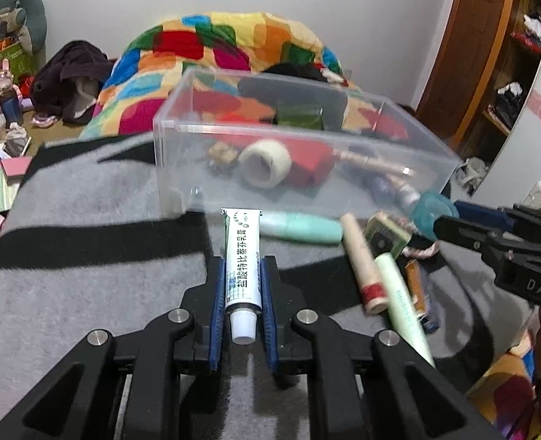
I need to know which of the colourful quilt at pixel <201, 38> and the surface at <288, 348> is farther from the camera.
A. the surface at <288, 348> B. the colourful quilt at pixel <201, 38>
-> B
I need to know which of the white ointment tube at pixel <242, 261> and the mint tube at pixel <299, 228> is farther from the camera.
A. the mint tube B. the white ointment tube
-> A
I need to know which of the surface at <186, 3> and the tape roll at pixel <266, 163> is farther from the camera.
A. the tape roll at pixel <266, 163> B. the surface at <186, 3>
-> B
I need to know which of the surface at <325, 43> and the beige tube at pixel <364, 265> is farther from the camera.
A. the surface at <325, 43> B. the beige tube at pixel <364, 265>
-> A
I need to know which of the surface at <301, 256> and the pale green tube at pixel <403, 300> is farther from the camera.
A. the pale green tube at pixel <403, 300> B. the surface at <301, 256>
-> B
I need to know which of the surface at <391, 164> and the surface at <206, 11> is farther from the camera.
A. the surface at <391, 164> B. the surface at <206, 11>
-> B
